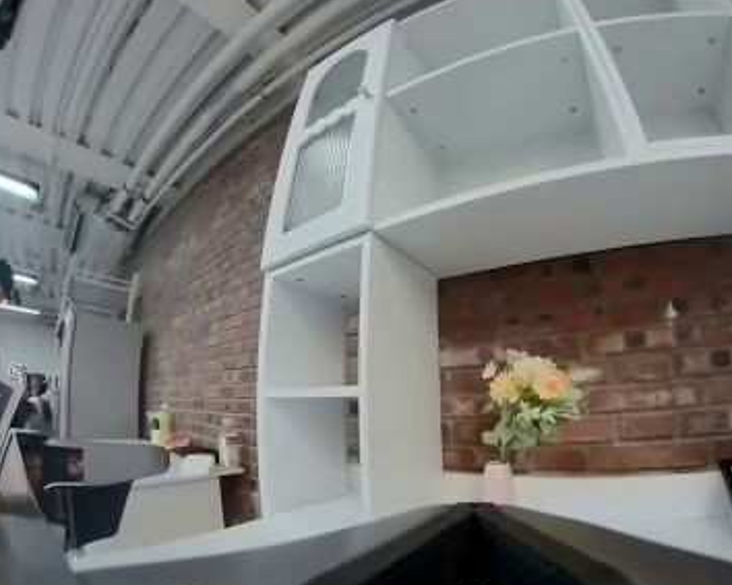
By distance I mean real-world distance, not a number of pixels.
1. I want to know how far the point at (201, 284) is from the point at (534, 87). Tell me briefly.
Estimated: 1.718 m.
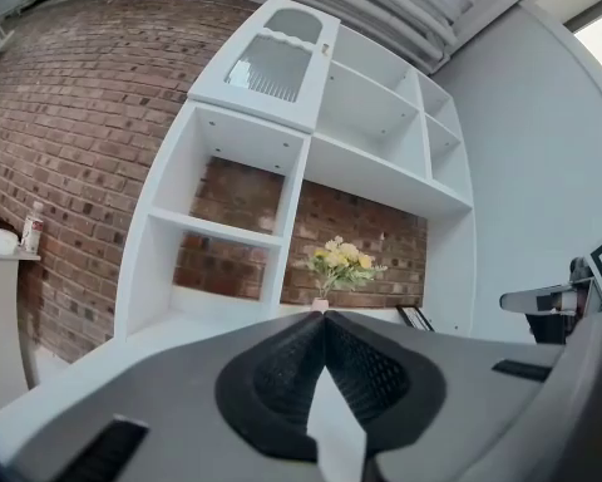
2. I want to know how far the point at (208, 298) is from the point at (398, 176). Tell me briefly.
Estimated: 0.644 m.
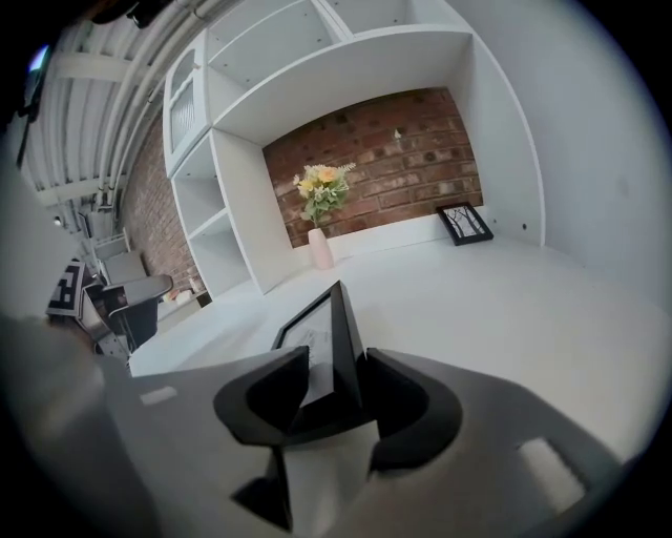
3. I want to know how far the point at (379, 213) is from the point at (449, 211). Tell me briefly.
Estimated: 0.238 m.
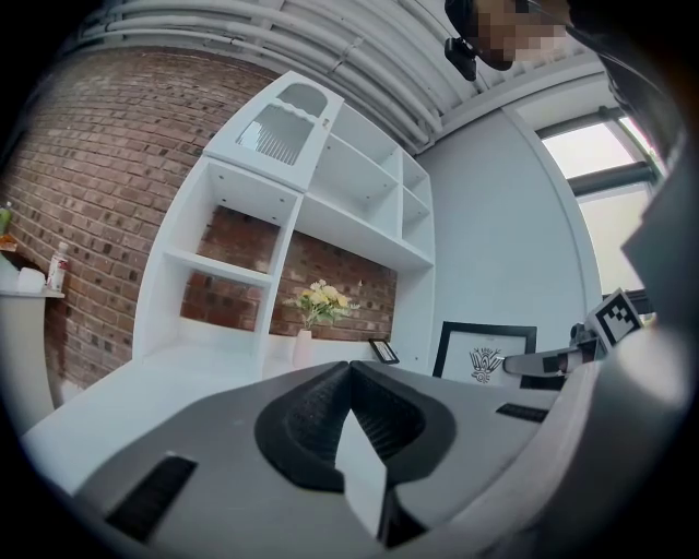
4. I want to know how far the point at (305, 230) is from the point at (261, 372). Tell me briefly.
Estimated: 0.516 m.
